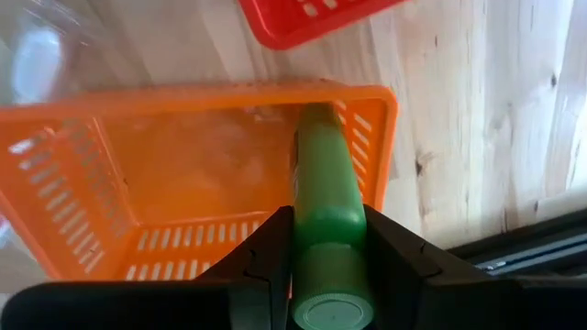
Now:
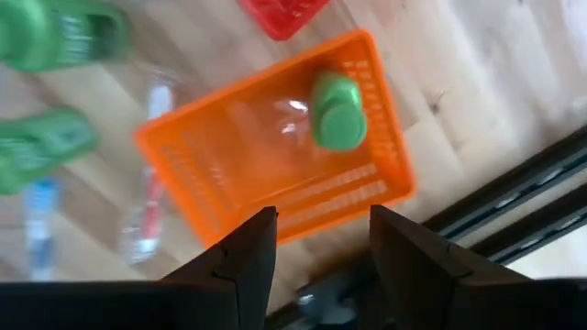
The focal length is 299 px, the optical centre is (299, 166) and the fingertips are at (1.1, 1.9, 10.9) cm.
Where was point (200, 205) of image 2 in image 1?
[64, 232]
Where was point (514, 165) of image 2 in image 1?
[470, 241]
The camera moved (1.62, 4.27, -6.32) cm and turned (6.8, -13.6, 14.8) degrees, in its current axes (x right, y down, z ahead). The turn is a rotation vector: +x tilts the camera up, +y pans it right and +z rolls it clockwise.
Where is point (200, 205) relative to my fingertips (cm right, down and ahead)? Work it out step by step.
Match in image 1: (64, 232)
Lens distortion: small
Corrected for the turn = (64, 232) rotated by (-6.8, 13.6, -14.8) degrees = (180, 303)
Disparity in y = 303 − 205 = 98 px
Pixels from centre = 303 − 166 = 137 px
Depth = (focal length × move down − pixels from centre × move ahead) ÷ disparity = (299 × 4.27 − 137 × (-6.32)) ÷ 98 = (1276.73 − (-865.84)) ÷ 98 = 2142.57 ÷ 98 = 21.9 cm
Right of the camera = (x − centre x) × depth ÷ focal length = (200 − 299) × 21.9 ÷ 299 = -7.3 cm
Down from the camera = (y − centre y) × depth ÷ focal length = (205 − 166) × 21.9 ÷ 299 = 2.9 cm
Offset = (right, down, depth) − fingertips = (-7.3, 2.9, 21.9) − (1.1, 1.9, 10.9) = (-8.4, 1.0, 11.0) cm
Would the fingertips close on that exact spot? no
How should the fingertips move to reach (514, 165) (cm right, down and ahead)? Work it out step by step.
Match in image 1: (470, 241)
Lens distortion: small
Corrected for the turn = (470, 241) rotated by (-6.8, 13.6, -14.8) degrees = (613, 231)
Disparity in x = 613 − 514 = 99 px
Pixels from centre = 613 − 299 = 314 px
Depth = (focal length × move right − pixels from centre × move ahead) ÷ disparity = (299 × 1.62 − 314 × (-6.32)) ÷ 99 = (484.38 − (-1984.48)) ÷ 99 = 2468.86 ÷ 99 = 24.9 cm
Right of the camera ≈ 18.2 cm
Down from the camera ≈ -0.1 cm
Offset = (right, down, depth) − fingertips = (18.2, -0.1, 24.9) − (1.1, 1.9, 10.9) = (17.1, -2.0, 14.0) cm
Would the fingertips close on that exact spot? no
